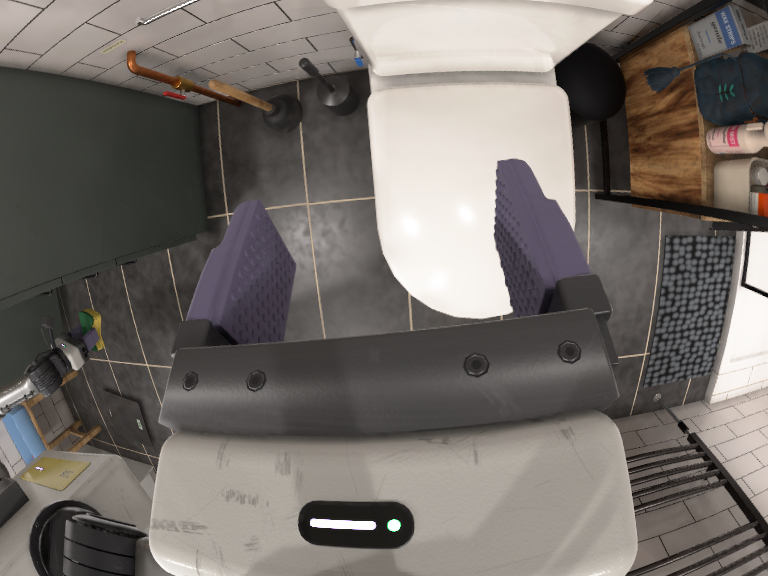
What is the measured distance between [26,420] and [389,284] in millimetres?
1932

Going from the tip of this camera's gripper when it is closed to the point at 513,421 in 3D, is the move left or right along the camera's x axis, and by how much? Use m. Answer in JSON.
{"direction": "right", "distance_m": 0.023}

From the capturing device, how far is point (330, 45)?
763mm

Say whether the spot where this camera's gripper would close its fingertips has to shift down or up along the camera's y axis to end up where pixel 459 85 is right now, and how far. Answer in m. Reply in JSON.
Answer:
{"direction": "up", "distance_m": 0.323}

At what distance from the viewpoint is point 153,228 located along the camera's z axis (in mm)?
877

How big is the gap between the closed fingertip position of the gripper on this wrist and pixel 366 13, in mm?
350

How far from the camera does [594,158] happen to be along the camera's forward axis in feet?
3.153

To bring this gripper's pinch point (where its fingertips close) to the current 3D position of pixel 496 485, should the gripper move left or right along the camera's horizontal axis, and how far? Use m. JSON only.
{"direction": "right", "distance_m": 0.018}

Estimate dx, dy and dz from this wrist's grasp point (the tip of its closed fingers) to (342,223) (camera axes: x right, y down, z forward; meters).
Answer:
(-0.130, -0.176, 0.985)

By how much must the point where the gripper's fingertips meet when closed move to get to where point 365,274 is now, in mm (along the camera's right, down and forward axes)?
(-59, -17, 1023)

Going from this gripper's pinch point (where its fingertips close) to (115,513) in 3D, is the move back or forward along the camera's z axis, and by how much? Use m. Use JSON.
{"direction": "forward", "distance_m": 0.190}

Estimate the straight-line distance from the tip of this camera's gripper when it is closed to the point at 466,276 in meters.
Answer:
0.532

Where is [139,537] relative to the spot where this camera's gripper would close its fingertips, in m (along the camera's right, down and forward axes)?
(-0.256, 0.287, 0.124)

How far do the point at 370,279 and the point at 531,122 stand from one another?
0.724m

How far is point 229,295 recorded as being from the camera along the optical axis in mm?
95

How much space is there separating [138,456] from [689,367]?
2817 millimetres

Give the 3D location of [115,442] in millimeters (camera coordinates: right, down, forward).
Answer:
(-1612, 928, 1614)

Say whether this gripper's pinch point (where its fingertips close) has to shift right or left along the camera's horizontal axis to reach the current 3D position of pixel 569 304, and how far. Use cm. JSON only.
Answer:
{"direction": "right", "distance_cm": 4.0}

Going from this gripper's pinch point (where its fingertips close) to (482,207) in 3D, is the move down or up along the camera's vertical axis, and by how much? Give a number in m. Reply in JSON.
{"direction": "up", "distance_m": 0.114}

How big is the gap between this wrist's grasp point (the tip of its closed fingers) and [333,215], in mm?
1014
